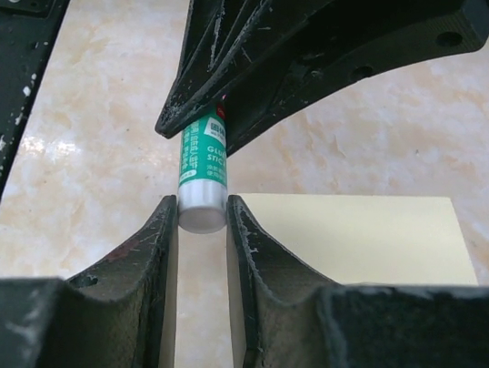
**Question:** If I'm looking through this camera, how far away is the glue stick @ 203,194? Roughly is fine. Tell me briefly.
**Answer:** Approximately 14 cm.

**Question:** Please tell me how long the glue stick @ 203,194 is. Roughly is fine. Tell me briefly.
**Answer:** Best guess, 5 cm.

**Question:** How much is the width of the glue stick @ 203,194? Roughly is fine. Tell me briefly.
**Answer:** About 2 cm.

